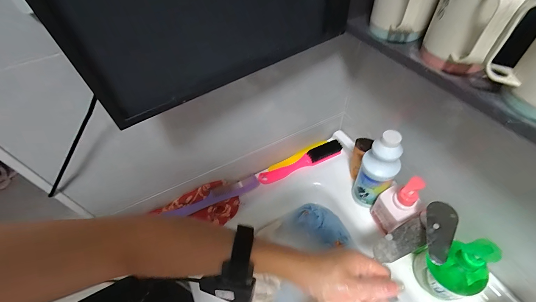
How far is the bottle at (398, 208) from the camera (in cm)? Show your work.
Opposite edges: (373, 219), (425, 183)
Actual size across the line of sight ≈ 11.5 cm
Apparent size = √((425 - 373)² + (219 - 183)²) = 63 px
Focal length ≈ 250 px
Distance from the camera = focal length · actual size / apparent size = 250 · 11.5 / 63 = 45.6 cm
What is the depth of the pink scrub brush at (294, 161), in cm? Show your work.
Opposite edges: (258, 180), (340, 143)
Actual size across the line of sight ≈ 22.2 cm
Apparent size = √((340 - 258)² + (180 - 143)²) = 90 px
Distance from the camera = focal length · actual size / apparent size = 250 · 22.2 / 90 = 61.7 cm
